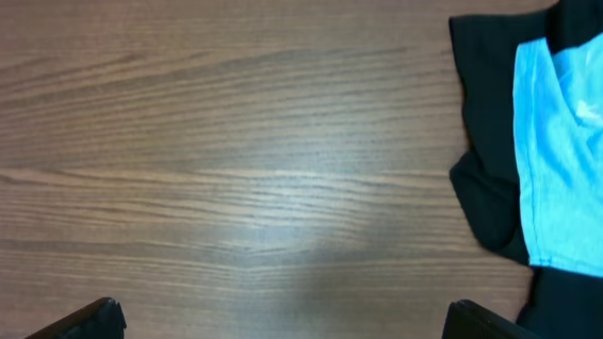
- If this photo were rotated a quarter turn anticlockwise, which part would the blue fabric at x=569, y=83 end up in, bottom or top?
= top
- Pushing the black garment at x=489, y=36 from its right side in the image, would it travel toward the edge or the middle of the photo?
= the middle
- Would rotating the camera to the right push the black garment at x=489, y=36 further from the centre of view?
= no
